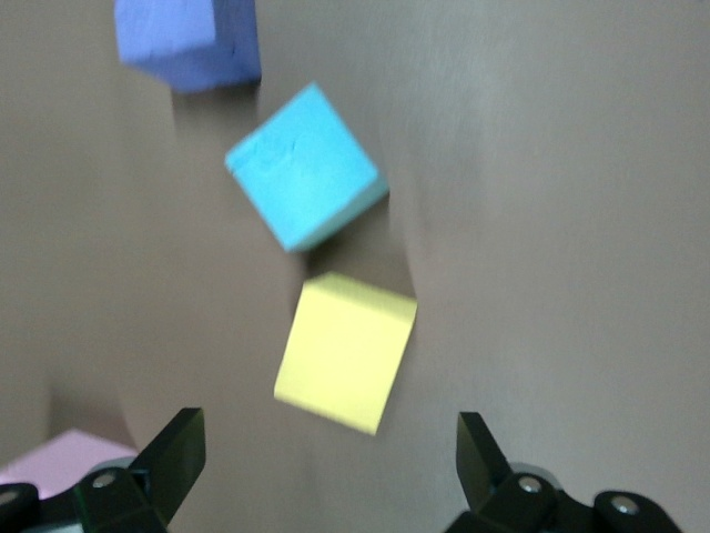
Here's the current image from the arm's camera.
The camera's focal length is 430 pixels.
**Question:** the purple block at (x=198, y=44) less than 9.3 centimeters from the end effector fingertips
Answer yes or no.
**Answer:** no

**Question:** How far do I need to slide sideways to line up with the light blue block at (x=302, y=167) in centimetres? Number only. Positive means right.
**Answer:** -1.9

**Question:** Tell me the gap between the fingertips and the yellow block at (x=351, y=328). Give it in centimetres. Number only.
**Answer:** 6.8

**Question:** How far should the fingers shift up or down, in the wrist frame, to be in line with the light blue block at (x=302, y=167) in centimetres? Number only. Positive means up.
**Answer:** 11.0

**Question:** How far away along the pointing direction is the light blue block at (x=302, y=167) from the gripper fingertips in centimetres? Number only.
**Answer:** 6.6

